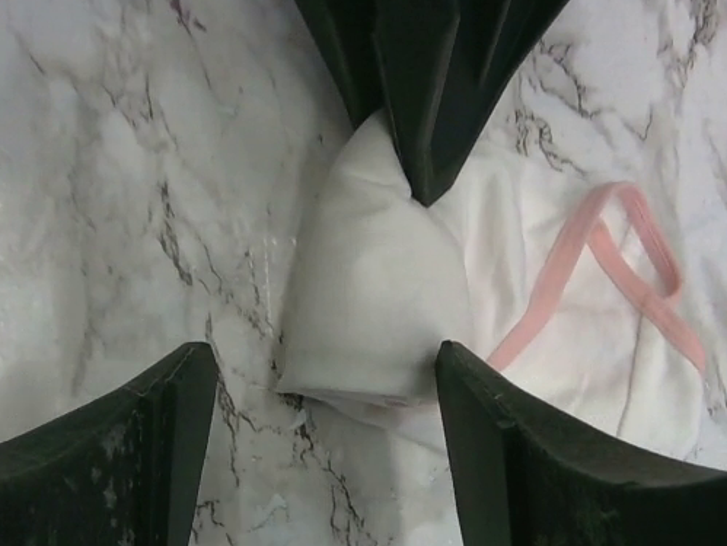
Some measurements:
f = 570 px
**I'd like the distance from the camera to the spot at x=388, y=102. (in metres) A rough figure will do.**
0.14

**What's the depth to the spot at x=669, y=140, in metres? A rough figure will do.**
0.24

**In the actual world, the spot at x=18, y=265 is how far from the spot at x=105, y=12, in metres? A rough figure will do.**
0.08

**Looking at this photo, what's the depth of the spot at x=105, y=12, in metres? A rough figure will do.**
0.17

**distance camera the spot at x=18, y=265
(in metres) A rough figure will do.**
0.15

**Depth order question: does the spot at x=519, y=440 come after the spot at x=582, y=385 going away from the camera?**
no

